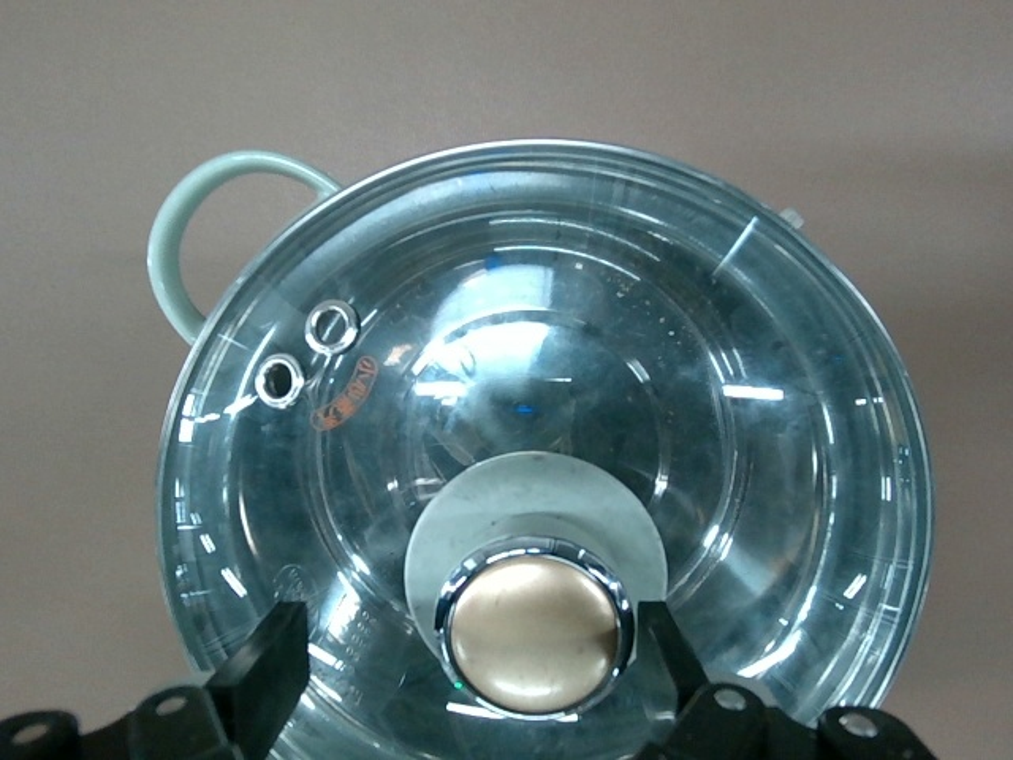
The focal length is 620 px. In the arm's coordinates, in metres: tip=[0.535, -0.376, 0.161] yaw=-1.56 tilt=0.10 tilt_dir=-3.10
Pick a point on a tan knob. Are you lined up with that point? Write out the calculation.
Tan knob: at (534, 630)
Spot straight below the gripper: (473, 619)
Gap right in the picture ≈ 0.015 m
Gap up in the picture ≈ 0.013 m
Picture right, in the arm's axes = (cos(yaw), sin(yaw)) = (cos(-1.56), sin(-1.56)) = (0.011, -1.000)
Picture up, in the arm's axes = (-sin(yaw), cos(yaw)) = (1.000, 0.011)
Move = gap right * picture right + gap up * picture up = 0.015 * (0.011, -1.000) + 0.013 * (1.000, 0.011) = (0.013, -0.015) m
New position = tip + move = (0.535, -0.376) + (0.013, -0.015) = (0.548, -0.391) m
Distance to move = sqrt(0.013^2 + (-0.015)^2) = 0.01985 m
Lined up (within 0.02 m)? 0.01985 < 0.02, so yes
